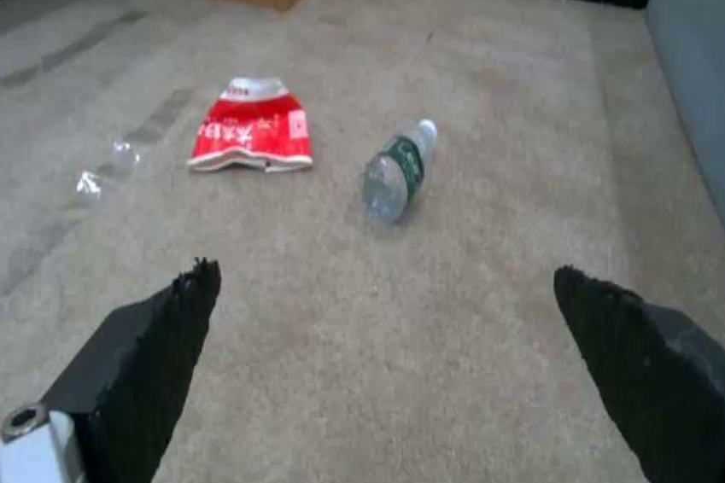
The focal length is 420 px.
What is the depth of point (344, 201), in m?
0.53
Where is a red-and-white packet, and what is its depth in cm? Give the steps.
Position in the image: (257, 129)
Edges: (201, 124), (307, 125)
Size in pixels = √((307 − 201)² + (125 − 124)²) = 106 px
Actual size ≈ 14.6 cm
Distance from the camera = focal length × actual size / size in pixels = 420 × 14.6 / 106 = 57.8 cm
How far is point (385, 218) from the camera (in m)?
0.49
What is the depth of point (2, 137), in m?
0.59
